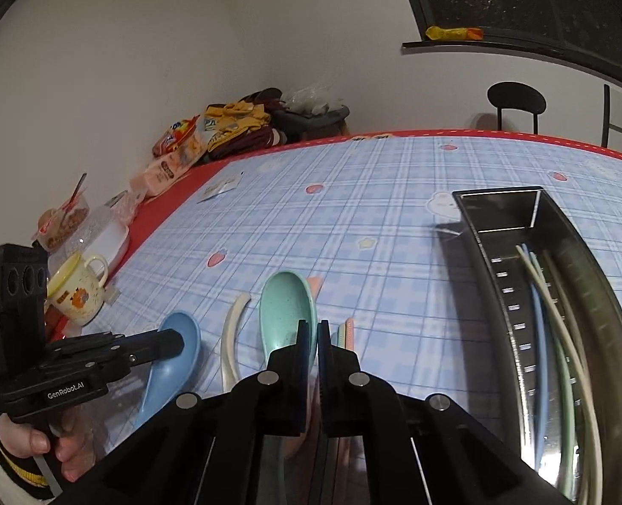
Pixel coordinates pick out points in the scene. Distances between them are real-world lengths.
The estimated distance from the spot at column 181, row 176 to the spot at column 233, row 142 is 19.8 centimetres.
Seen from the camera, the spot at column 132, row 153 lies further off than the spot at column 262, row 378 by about 59.2 centimetres.
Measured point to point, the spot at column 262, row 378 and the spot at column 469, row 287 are 16.5 centimetres apart.
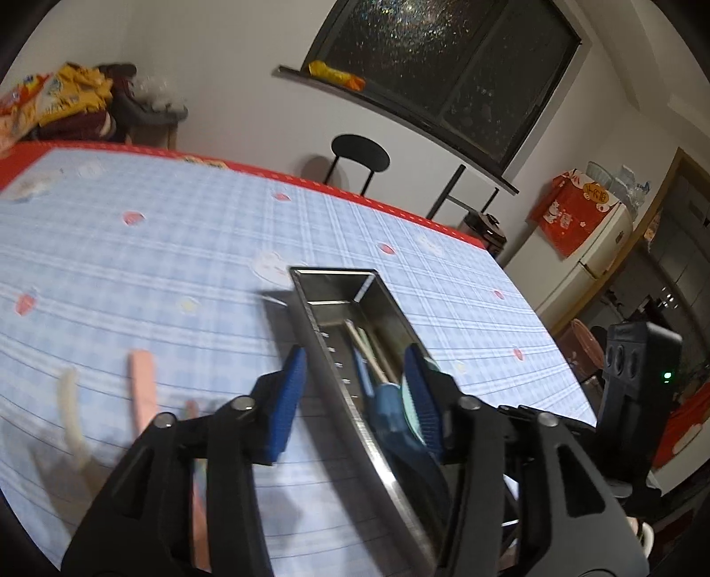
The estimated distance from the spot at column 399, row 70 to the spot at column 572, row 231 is 142.1 centimetres.
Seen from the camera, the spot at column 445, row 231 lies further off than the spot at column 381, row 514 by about 49.4 centimetres.
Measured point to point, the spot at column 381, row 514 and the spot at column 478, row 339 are 27.9 centimetres apart.
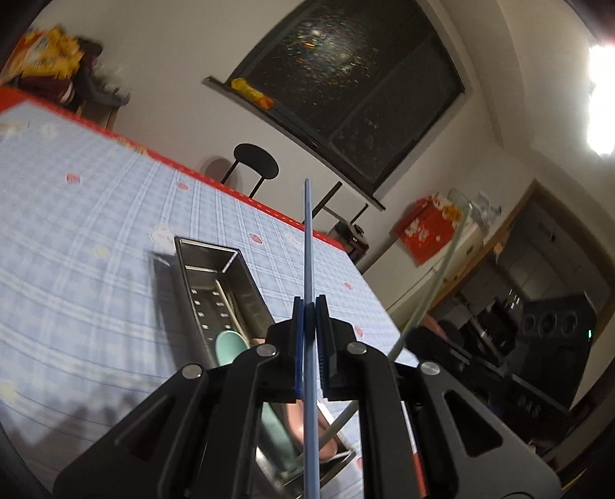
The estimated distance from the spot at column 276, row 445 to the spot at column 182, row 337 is 13.7 centimetres.
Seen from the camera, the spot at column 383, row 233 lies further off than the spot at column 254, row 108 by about 104.4 centimetres.
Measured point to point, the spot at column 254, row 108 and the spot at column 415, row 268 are 161.6 centimetres apart.
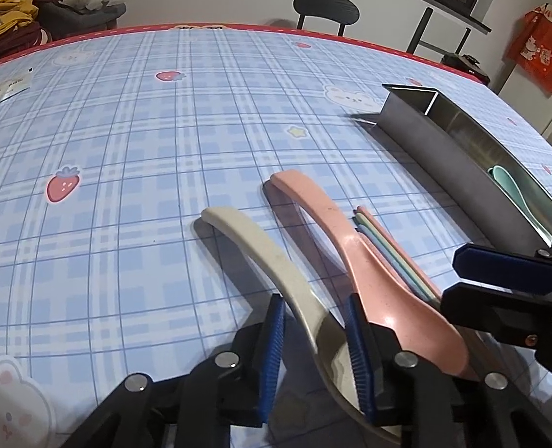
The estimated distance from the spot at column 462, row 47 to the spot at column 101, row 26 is 182.2 centimetres.
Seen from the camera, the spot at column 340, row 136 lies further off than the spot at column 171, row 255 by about 9.6 centimetres.
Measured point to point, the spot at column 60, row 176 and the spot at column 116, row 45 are 26.5 centimetres apart.
